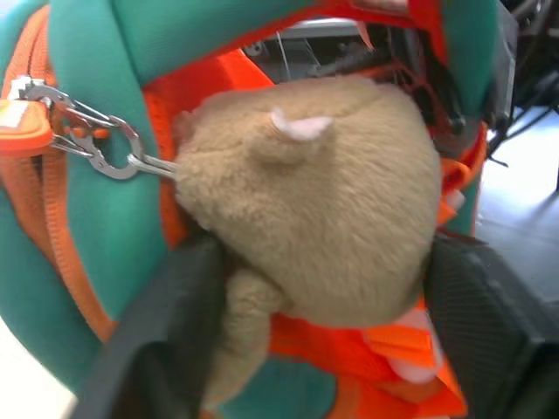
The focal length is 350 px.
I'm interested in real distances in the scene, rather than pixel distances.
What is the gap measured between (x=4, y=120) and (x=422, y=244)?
0.097m

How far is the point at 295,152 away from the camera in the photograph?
73 mm

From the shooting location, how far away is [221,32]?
0.079 metres

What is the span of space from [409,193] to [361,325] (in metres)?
0.036

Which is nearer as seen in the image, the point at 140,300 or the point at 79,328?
the point at 140,300

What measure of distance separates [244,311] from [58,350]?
5.6 cm

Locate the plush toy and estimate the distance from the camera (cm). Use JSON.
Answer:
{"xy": [331, 200], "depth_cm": 7.6}

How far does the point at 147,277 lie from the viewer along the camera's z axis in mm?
78

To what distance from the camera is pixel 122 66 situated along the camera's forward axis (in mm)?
79

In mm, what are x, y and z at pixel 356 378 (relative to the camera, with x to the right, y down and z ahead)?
(33, 70, 144)

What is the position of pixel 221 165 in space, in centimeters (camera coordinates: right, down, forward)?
(-1.3, -1.0, 7.6)

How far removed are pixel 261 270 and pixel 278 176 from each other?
2.3 centimetres

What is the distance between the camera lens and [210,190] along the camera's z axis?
3.00 inches

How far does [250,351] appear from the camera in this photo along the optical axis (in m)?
0.086

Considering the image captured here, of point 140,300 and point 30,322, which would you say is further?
point 30,322

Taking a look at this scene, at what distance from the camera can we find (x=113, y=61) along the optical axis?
7.8cm

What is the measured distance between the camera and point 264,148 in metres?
0.072
